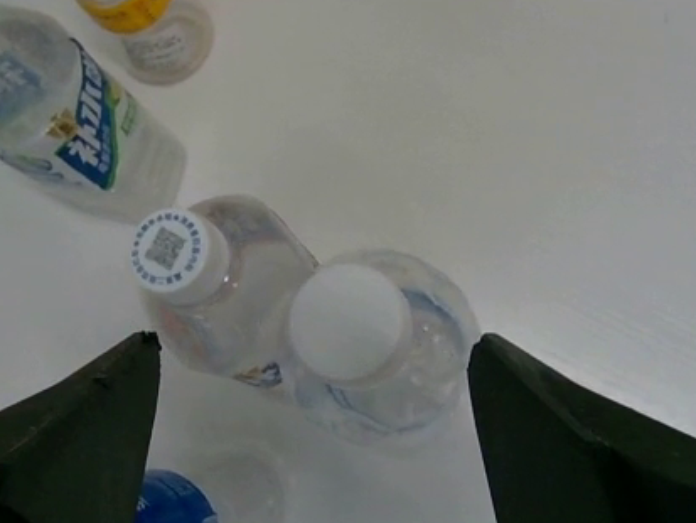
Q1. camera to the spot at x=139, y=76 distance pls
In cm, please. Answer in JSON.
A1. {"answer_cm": 44.9}

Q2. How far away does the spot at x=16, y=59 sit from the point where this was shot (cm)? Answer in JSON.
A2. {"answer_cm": 28.6}

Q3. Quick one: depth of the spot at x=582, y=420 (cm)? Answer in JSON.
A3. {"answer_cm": 9.5}

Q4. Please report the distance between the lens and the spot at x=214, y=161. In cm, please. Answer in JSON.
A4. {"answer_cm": 43.4}

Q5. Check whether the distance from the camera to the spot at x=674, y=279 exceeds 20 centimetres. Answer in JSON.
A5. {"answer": true}

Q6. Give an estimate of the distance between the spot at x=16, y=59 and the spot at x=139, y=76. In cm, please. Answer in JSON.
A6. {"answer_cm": 16.7}

